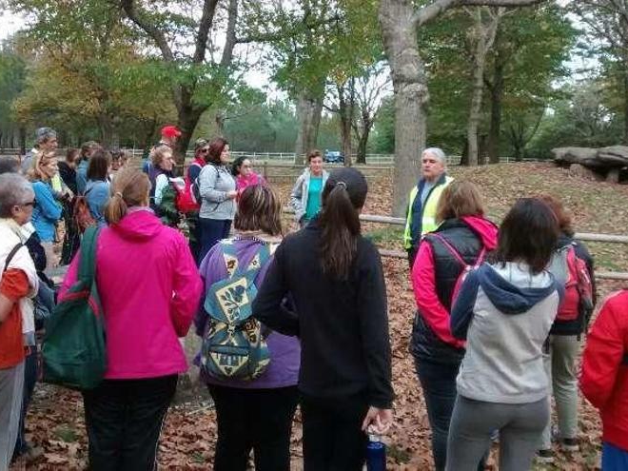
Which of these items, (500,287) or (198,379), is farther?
(198,379)

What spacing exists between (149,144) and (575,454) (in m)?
45.2

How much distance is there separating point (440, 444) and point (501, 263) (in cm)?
132

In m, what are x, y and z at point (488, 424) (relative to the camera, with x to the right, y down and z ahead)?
(0.83, 0.90, 3.17)

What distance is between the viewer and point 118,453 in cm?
339

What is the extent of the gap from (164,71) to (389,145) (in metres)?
41.5

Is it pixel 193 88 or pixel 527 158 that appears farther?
pixel 527 158

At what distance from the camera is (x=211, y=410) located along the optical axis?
18.1ft

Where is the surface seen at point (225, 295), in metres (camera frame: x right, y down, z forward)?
(-0.46, 0.31, 3.39)

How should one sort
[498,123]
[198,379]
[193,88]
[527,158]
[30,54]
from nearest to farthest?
1. [198,379]
2. [193,88]
3. [498,123]
4. [30,54]
5. [527,158]

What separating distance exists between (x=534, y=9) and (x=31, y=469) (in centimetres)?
2741

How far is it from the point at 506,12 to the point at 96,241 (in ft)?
83.9

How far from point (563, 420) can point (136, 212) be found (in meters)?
3.70

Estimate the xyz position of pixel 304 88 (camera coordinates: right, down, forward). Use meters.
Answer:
(-0.27, -3.99, 18.12)

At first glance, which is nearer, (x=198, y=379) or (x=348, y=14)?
(x=198, y=379)

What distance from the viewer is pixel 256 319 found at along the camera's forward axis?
326 cm

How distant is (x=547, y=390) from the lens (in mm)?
3279

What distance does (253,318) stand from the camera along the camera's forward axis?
333 centimetres

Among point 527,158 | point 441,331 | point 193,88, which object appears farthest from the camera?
point 527,158

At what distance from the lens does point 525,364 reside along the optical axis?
10.3ft

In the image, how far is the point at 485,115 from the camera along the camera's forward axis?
34.3 m

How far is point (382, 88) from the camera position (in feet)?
133

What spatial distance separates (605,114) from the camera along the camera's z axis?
140 ft
